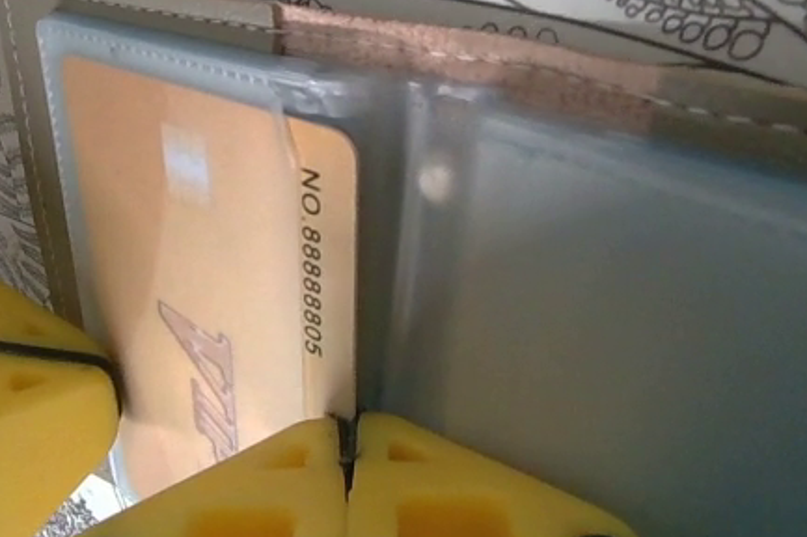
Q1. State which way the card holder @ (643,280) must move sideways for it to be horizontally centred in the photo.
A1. left

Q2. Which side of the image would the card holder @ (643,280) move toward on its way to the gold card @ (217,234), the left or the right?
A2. left

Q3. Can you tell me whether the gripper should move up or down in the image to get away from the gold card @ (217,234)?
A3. down

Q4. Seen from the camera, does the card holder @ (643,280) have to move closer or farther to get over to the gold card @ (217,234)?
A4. farther

